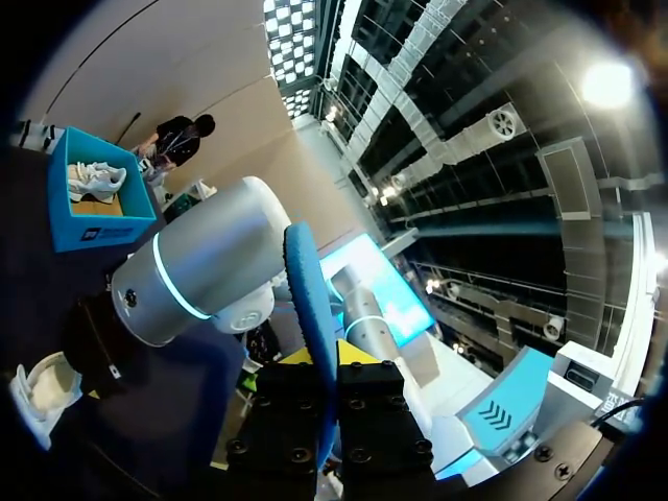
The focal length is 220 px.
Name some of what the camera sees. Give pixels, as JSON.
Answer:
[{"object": "insole", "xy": [312, 296]}]

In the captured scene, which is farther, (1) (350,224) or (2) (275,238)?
(1) (350,224)

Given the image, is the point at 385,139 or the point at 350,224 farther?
the point at 385,139

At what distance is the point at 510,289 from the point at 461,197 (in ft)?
8.551

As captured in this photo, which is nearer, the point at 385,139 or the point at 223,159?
the point at 223,159

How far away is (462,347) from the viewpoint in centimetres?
643.3

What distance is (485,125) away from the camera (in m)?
2.307

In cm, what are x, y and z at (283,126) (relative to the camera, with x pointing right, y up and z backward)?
(-58.5, 155.5, -229.1)

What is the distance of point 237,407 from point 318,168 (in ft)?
8.384

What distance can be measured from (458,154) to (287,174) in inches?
122.55

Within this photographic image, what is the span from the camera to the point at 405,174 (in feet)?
17.092

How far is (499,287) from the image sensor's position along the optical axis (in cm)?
446.4

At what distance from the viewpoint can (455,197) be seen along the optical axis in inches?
186.58

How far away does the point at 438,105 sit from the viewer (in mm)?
3325

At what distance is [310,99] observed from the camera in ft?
20.657

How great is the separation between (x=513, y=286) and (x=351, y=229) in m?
4.619

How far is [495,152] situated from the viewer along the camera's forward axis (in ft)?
9.712

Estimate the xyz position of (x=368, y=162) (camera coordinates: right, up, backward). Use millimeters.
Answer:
(1248, 3157, -6912)
